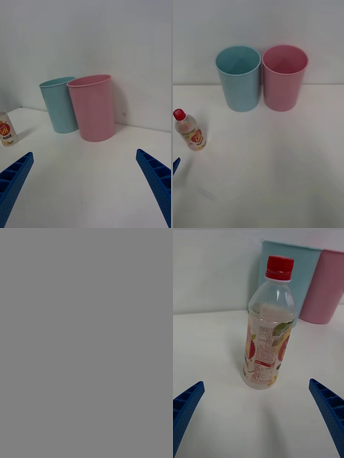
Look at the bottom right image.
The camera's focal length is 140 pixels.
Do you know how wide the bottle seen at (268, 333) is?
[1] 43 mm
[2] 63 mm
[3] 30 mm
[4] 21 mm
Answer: 2
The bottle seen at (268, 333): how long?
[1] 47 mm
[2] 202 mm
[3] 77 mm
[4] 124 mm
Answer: 2
